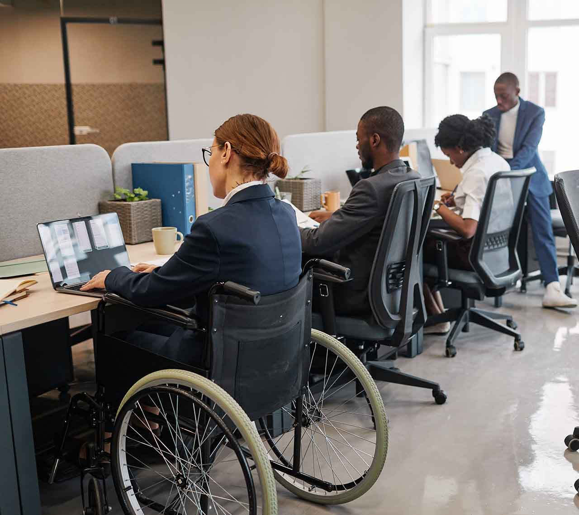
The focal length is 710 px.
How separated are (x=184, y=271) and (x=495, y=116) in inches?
126

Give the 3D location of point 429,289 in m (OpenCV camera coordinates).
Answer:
(0.71, 0.16, 3.62)

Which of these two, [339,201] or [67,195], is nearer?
[67,195]

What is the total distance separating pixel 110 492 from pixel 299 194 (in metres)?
1.79

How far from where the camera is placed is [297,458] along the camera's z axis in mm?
2152

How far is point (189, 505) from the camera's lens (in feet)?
7.04

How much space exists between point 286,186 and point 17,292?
176 cm

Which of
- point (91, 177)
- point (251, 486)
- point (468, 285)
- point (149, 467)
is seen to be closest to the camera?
point (251, 486)

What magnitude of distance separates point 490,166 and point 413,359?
98 cm

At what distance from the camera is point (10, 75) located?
16.5 ft

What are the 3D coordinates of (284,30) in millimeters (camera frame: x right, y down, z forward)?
(-40, -1734, 5449)

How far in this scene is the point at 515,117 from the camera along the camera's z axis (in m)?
4.36

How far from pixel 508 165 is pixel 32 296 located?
231 centimetres

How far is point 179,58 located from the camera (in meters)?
5.30

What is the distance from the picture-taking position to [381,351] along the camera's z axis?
11.1 feet

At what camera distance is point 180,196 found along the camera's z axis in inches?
114

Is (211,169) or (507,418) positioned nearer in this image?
(211,169)

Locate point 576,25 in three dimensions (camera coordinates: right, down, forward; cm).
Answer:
(217, -175, 538)

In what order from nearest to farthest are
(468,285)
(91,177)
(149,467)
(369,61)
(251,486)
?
1. (251,486)
2. (149,467)
3. (91,177)
4. (468,285)
5. (369,61)

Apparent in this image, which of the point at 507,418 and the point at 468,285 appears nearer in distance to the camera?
the point at 507,418

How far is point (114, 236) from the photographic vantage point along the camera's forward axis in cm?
230

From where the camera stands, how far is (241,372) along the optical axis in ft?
5.74

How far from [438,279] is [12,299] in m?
2.02
